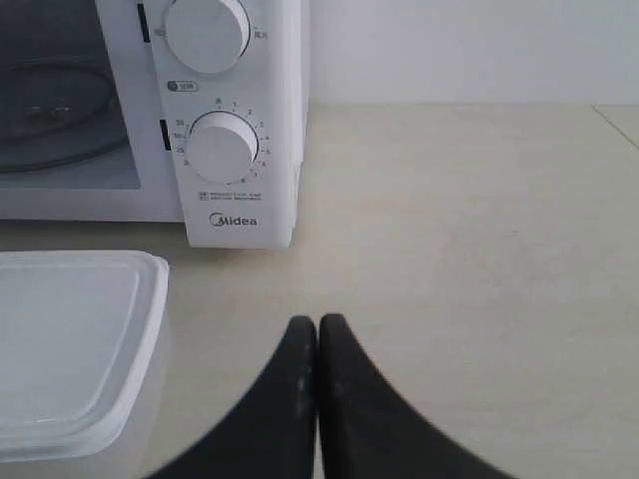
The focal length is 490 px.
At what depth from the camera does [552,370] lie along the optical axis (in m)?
0.316

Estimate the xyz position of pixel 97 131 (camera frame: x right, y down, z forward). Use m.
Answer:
(-0.209, -0.083, 0.470)

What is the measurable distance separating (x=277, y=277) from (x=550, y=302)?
0.205 m

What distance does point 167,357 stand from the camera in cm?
32.6

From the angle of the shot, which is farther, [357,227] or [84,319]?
[357,227]

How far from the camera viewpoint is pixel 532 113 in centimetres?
64.8

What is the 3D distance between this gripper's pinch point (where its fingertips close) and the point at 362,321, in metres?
0.236

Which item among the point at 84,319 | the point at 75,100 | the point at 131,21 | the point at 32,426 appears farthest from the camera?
the point at 75,100

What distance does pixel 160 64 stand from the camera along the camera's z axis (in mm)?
300

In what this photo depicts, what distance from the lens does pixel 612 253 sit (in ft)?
1.348

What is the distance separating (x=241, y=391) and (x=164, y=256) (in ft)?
0.498

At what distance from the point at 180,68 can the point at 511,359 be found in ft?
0.917

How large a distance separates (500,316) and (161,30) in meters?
0.292

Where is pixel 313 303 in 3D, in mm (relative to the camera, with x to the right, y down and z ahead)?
(-4, 64, 365)

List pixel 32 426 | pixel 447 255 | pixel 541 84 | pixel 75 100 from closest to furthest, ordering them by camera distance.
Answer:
pixel 32 426 < pixel 447 255 < pixel 75 100 < pixel 541 84

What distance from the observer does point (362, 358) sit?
95 millimetres

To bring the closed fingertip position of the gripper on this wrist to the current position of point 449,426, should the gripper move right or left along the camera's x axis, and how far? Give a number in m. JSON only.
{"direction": "right", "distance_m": 0.076}

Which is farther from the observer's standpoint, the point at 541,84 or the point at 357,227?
the point at 541,84

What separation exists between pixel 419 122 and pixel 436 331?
352 mm

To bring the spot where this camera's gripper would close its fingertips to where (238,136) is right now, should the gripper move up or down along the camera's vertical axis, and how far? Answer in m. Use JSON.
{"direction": "up", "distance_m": 0.084}

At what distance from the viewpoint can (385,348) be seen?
330mm

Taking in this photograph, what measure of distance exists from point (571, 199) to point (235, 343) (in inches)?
13.75

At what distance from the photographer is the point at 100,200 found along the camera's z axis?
40.5cm

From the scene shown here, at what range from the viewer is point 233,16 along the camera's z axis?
266 millimetres

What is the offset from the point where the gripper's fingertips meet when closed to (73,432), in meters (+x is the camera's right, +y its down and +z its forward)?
(-0.108, 0.064, 0.101)

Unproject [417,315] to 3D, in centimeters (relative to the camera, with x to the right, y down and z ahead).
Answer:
(7.2, 7.0, 35.4)

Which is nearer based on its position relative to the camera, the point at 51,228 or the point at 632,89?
the point at 51,228
